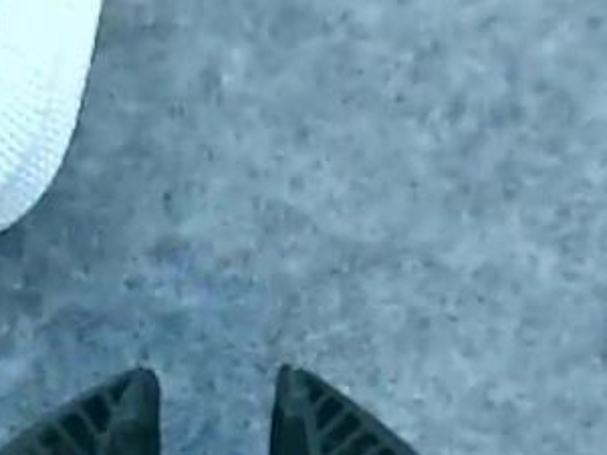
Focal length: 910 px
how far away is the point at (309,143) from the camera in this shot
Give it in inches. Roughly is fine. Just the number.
6
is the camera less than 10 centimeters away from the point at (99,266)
No
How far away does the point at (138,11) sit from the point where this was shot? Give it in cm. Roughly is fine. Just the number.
15
